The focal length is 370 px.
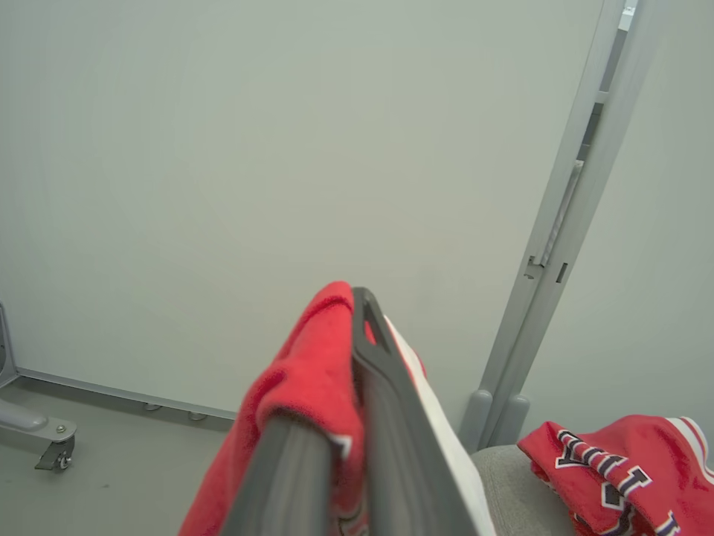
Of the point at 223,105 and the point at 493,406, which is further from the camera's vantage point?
the point at 493,406

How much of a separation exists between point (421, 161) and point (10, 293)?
2.461 ft

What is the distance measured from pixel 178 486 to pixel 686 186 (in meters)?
0.90

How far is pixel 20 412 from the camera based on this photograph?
1.816ft

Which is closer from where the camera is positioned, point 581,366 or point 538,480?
point 538,480

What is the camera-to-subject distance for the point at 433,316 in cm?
60.0

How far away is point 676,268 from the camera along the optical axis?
1.808ft

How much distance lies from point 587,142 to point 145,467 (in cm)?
86.9

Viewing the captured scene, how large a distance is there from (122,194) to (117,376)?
1.152 feet

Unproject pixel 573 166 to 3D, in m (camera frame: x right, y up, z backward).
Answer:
(0.302, 0.142, -0.518)

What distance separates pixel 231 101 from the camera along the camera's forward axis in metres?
0.49

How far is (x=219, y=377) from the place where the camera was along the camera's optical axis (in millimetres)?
650

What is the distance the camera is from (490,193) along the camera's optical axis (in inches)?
21.05

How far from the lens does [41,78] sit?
479 mm

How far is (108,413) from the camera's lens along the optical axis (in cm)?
69.7

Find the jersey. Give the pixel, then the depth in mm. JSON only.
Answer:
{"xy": [634, 476], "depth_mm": 257}

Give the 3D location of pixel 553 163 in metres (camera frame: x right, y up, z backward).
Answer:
(0.275, 0.146, -0.518)

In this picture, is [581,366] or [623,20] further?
[581,366]
